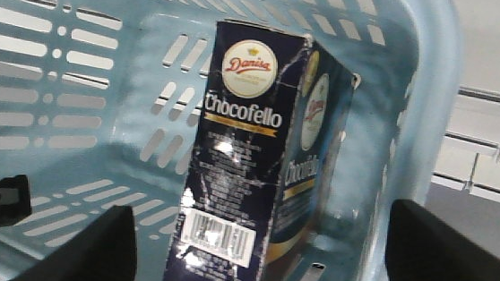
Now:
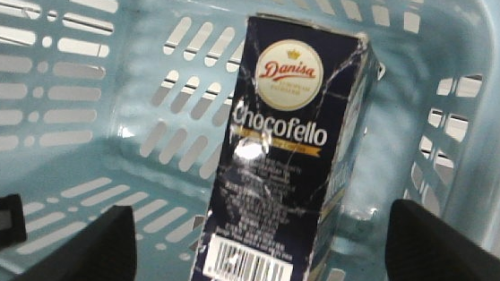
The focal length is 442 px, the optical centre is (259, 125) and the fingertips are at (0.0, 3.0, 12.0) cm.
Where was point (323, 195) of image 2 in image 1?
[279, 169]
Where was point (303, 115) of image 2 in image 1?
[261, 101]
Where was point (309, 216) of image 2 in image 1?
[268, 187]
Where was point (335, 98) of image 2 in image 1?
[287, 88]
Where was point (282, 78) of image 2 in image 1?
[244, 71]
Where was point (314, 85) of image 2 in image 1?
[269, 76]
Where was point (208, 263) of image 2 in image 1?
[185, 232]
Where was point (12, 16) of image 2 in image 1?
[27, 30]
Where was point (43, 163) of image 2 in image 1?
[51, 163]
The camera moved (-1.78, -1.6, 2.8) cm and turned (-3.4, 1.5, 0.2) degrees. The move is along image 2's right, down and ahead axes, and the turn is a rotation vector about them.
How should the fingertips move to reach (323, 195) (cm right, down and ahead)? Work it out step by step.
Match in image 1: (279, 169)
Lens distortion: small
With the camera's turn undone = (279, 169) rotated by (3.4, -1.5, -0.2) degrees = (267, 143)
Parallax in x = 267 - 323 = -56 px
Pixels from centre = 267 - 259 = 8 px
Depth = (focal length × move right - pixels from centre × move ahead) / parallax = (442 × (-1.78) - 8 × 2.8) / (-56) = (-786.76 - 22.4) / (-56) = -809.16 / (-56) = 14.4 cm
Right of the camera = (x - centre x) × depth / focal length = (323 - 259) × 14.4 / 442 = 2.1 cm
Down from the camera = (y - centre y) × depth / focal length = (195 - 125) × 14.4 / 442 = 2.3 cm
From the fingertips = (right, down, depth) - fingertips = (2.1, 2.3, 14.4) - (0.0, 3.0, 12.0) = (2.1, -0.7, 2.4) cm
Between the fingers? no
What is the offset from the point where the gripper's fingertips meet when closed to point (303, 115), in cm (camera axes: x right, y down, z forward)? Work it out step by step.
Match in image 1: (261, 101)
Lens distortion: small
With the camera's turn undone = (261, 101) rotated by (3.4, -1.5, -0.2) degrees = (249, 75)
Parallax in x = 249 - 303 = -54 px
Pixels from centre = 249 - 259 = -10 px
Depth = (focal length × move right - pixels from centre × move ahead) / parallax = (442 × (-1.78) - (-10) × 2.8) / (-54) = (-786.76 - (-28)) / (-54) = -758.76 / (-54) = 14.1 cm
Right of the camera = (x - centre x) × depth / focal length = (303 - 259) × 14.1 / 442 = 1.4 cm
Down from the camera = (y - centre y) × depth / focal length = (115 - 125) × 14.1 / 442 = -0.3 cm
From the fingertips = (right, down, depth) - fingertips = (1.4, -0.3, 14.1) - (0.0, 3.0, 12.0) = (1.4, -3.3, 2.1) cm
Between the fingers? no
